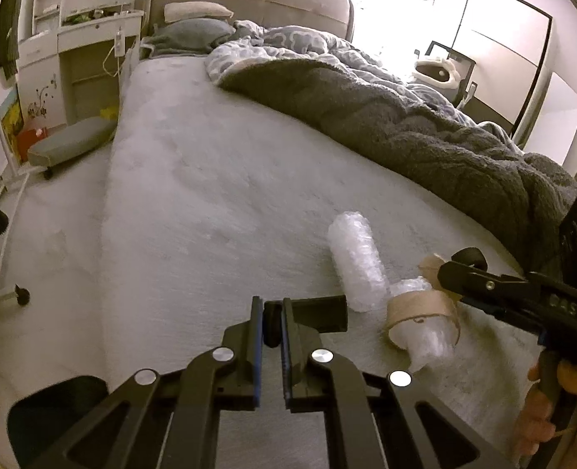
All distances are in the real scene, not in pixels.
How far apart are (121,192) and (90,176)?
2.920ft

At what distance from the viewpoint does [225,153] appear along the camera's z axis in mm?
267

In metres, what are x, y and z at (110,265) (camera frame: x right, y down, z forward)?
(-0.140, 0.024, 0.165)

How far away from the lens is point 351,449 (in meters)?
0.040

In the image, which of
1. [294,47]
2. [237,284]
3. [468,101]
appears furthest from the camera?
[468,101]

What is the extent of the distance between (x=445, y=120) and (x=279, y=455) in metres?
0.523

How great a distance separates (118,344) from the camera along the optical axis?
0.127m

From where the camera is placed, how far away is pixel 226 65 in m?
0.466

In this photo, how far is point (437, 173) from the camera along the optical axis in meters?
0.290

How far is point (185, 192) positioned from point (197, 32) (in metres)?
1.004

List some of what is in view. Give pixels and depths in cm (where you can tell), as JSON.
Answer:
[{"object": "white dresser", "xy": [78, 48]}, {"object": "thick grey blanket", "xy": [398, 131], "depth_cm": 31.7}, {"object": "brown cardboard band", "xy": [419, 310]}, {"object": "pale bed", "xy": [211, 214], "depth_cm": 19.9}]

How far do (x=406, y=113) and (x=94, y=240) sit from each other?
0.853m

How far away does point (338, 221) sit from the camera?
17.4cm

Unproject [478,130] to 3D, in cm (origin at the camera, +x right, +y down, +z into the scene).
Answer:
(38.9, -21.1, 38.0)

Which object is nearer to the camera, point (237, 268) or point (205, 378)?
point (205, 378)

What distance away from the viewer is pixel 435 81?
130.7cm

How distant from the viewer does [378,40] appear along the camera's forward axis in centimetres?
170.4

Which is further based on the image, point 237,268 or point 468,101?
point 468,101
